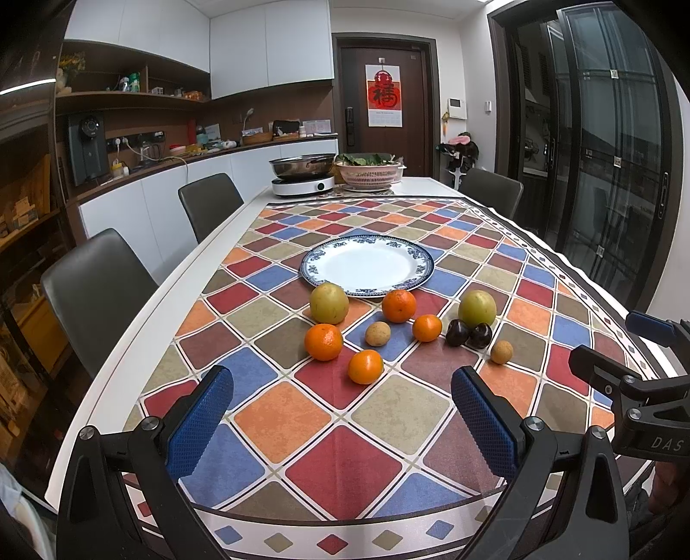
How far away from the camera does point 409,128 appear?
2.153 meters

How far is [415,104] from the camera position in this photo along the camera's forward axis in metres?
2.017

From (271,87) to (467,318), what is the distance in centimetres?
219.4

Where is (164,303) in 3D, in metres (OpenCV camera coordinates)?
(-0.305, 0.018, 0.383)

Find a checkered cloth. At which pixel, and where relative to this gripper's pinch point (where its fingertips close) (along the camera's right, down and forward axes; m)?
[302, 413], offset (-0.036, 0.073, 0.088)

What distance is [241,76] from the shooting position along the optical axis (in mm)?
1449

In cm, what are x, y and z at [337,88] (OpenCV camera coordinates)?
(-4.1, -177.9, 179.9)

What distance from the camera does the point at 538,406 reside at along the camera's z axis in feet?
0.623

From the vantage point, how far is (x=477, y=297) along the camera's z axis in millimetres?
282

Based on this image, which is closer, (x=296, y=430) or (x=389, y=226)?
(x=296, y=430)

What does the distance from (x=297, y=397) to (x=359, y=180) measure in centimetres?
84.1

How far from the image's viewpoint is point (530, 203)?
171.3cm

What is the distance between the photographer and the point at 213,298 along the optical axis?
0.386m

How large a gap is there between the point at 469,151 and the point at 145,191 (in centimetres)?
233.7

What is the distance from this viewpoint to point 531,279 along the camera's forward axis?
0.385 metres

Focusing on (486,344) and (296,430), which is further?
(486,344)

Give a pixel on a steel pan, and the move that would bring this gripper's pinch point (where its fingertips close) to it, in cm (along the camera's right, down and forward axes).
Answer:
(303, 177), offset (-14.2, -46.4, 78.5)

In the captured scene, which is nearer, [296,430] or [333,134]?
[296,430]

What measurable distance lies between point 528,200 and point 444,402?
224.7 cm
